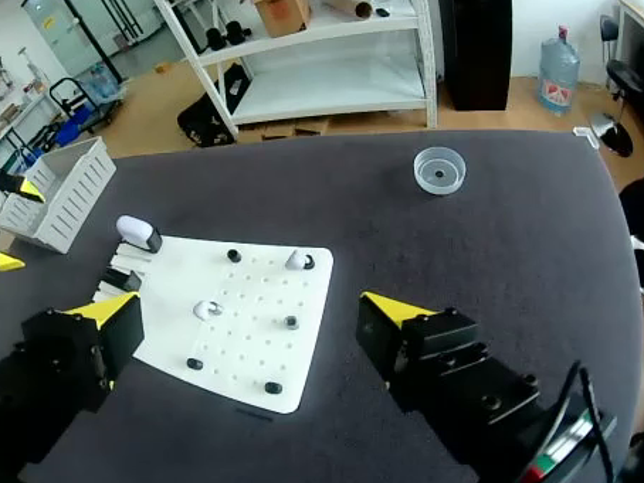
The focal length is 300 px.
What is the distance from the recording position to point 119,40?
8.484ft

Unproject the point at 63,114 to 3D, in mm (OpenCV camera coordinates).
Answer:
(-3476, -1653, 2667)

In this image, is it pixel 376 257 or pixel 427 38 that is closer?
pixel 376 257

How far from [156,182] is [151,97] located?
2969mm

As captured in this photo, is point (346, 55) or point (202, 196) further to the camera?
point (346, 55)

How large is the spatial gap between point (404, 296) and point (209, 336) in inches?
7.35

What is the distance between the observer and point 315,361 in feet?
0.810

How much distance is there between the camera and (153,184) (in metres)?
0.427

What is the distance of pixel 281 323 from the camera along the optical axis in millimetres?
266

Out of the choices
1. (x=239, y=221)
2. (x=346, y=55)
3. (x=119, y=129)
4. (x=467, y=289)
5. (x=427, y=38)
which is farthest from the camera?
(x=119, y=129)

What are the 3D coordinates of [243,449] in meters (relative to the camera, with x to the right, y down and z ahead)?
(-0.055, 0.186, 0.210)

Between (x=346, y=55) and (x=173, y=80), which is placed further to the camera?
(x=173, y=80)

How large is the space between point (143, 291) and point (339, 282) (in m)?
0.228

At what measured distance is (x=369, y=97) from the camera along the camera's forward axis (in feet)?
4.551

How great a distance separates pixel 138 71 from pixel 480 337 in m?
4.532

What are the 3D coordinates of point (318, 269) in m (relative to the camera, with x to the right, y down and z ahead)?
(-0.003, 0.027, 0.289)

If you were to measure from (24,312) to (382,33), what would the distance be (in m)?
1.993

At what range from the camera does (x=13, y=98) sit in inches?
79.99

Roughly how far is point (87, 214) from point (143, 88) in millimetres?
3379

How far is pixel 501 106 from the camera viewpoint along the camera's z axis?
1.319 metres

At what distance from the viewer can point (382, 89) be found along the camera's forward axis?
1396 millimetres

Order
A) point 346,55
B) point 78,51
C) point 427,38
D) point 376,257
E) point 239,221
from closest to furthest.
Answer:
point 376,257, point 239,221, point 427,38, point 346,55, point 78,51

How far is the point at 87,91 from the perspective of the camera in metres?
2.144
